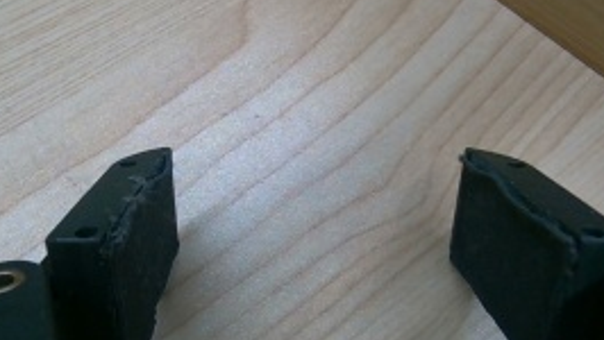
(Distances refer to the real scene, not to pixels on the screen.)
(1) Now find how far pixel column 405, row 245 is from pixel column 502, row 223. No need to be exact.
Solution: 3 cm
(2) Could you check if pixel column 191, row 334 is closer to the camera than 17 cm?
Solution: yes
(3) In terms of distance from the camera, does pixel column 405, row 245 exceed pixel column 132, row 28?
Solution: no
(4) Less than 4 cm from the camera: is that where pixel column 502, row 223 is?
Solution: no
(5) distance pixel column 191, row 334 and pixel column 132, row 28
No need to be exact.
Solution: 8 cm
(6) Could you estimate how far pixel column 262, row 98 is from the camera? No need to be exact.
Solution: 12 cm
